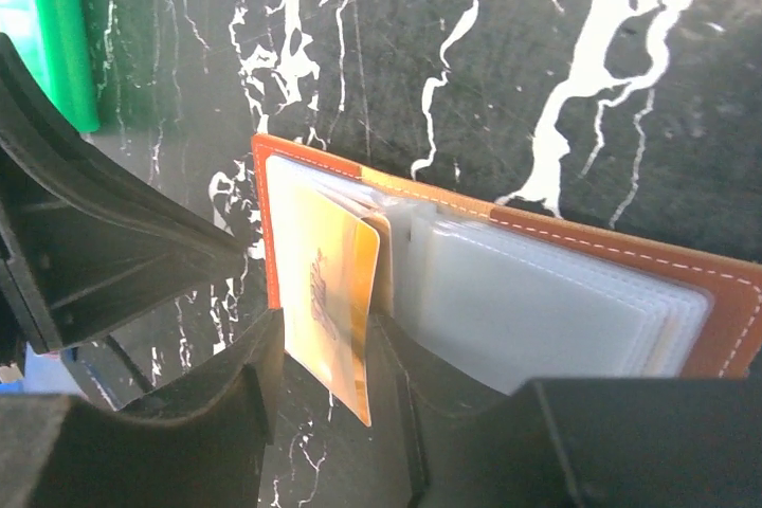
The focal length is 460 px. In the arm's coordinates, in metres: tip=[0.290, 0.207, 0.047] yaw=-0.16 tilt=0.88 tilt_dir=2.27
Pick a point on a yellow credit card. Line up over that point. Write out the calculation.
Yellow credit card: at (330, 280)
Where the gripper would land: (330, 301)
Offset right in the picture ≈ 0.001 m
Offset up in the picture ≈ 0.007 m
Picture right, in the arm's axes = (cos(yaw), sin(yaw)) = (cos(-0.16), sin(-0.16)) = (0.987, -0.159)
Picture up, in the arm's axes = (-sin(yaw), cos(yaw)) = (0.159, 0.987)
Move = offset right * picture right + offset up * picture up = 0.001 * (0.987, -0.159) + 0.007 * (0.159, 0.987) = (0.002, 0.007) m
New position = tip + move = (0.290, 0.207) + (0.002, 0.007) = (0.292, 0.214) m
Length of the move = sqrt(0.002^2 + 0.007^2) = 0.007 m
Lined up already (within 0.02 m)? 0.007 < 0.02, so yes
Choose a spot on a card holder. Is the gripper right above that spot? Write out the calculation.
Card holder: at (621, 249)
Where the gripper would land: (330, 301)
Offset right in the picture ≈ 0.078 m
Offset up in the picture ≈ 0.031 m
Picture right, in the arm's axes = (cos(yaw), sin(yaw)) = (cos(-0.16), sin(-0.16)) = (0.987, -0.159)
Picture up, in the arm's axes = (-sin(yaw), cos(yaw)) = (0.159, 0.987)
Move = offset right * picture right + offset up * picture up = 0.078 * (0.987, -0.159) + 0.031 * (0.159, 0.987) = (0.082, 0.018) m
New position = tip + move = (0.290, 0.207) + (0.082, 0.018) = (0.372, 0.225) m
Length of the move = sqrt(0.082^2 + 0.018^2) = 0.084 m
Lined up (within 0.02 m)? 0.084 >= 0.02, so no
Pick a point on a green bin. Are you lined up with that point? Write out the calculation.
Green bin: at (39, 53)
Where the gripper would land: (330, 301)
Offset right in the picture ≈ -0.195 m
Offset up in the picture ≈ 0.088 m
Picture right, in the arm's axes = (cos(yaw), sin(yaw)) = (cos(-0.16), sin(-0.16)) = (0.987, -0.159)
Picture up, in the arm's axes = (-sin(yaw), cos(yaw)) = (0.159, 0.987)
Move = offset right * picture right + offset up * picture up = -0.195 * (0.987, -0.159) + 0.088 * (0.159, 0.987) = (-0.178, 0.118) m
New position = tip + move = (0.290, 0.207) + (-0.178, 0.118) = (0.112, 0.325) m
Length of the move = sqrt((-0.178)^2 + 0.118^2) = 0.214 m
Lined up (within 0.02 m)? 0.214 >= 0.02, so no
